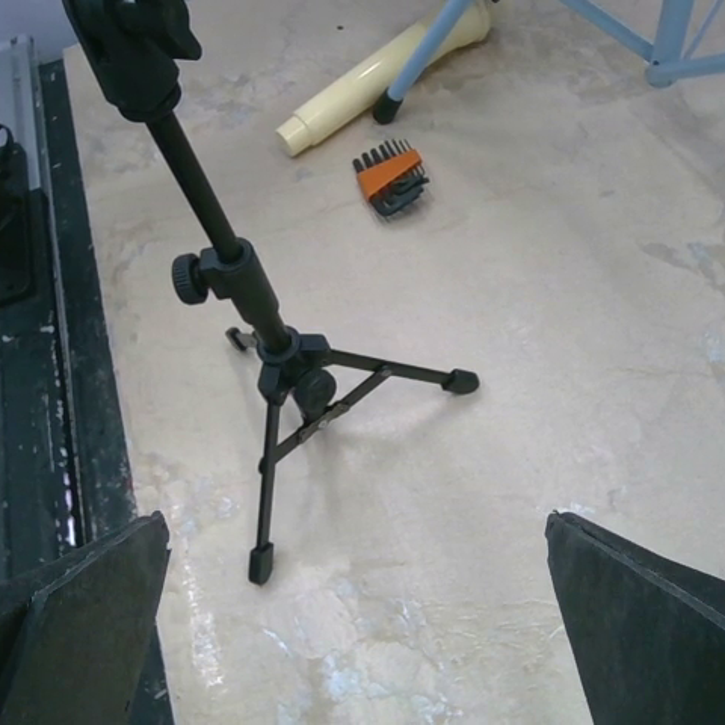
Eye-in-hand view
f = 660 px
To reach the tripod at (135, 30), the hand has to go left.
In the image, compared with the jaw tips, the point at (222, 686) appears lower.
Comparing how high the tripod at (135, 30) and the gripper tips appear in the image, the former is higher.
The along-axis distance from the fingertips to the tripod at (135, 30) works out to 11.1 cm.
